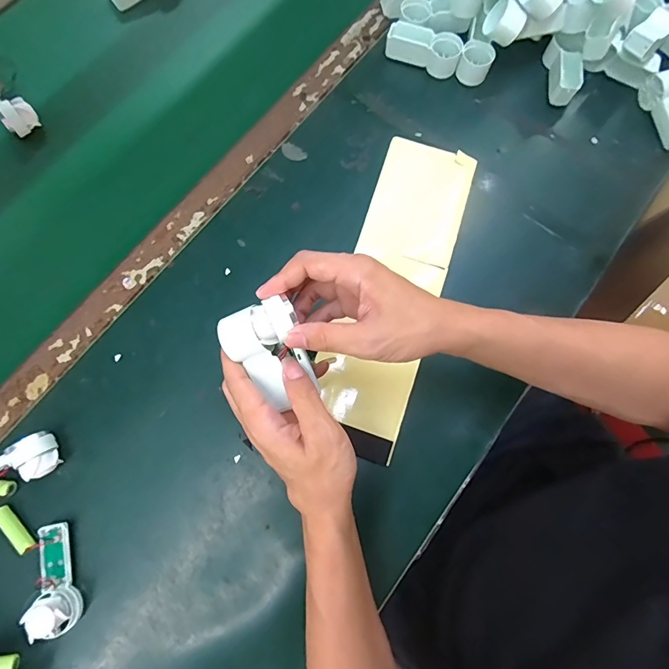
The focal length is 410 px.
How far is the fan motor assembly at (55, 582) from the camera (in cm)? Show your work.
Edge pixels: (39, 528), (60, 637)
Actual span ~ 10.2 cm
Span in pixels = sqrt((60 - 39)**2 + (637 - 528)**2) = 111 px
Distance = focal length * actual span / span in pixels = 410 * 10.2 / 111 = 37.7 cm
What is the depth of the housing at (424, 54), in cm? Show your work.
Edge pixels: (386, 36), (459, 60)
Actual span ~ 9.6 cm
Span in pixels = sqrt((459 - 386)**2 + (60 - 36)**2) = 77 px
Distance = focal length * actual span / span in pixels = 410 * 9.6 / 77 = 51.1 cm
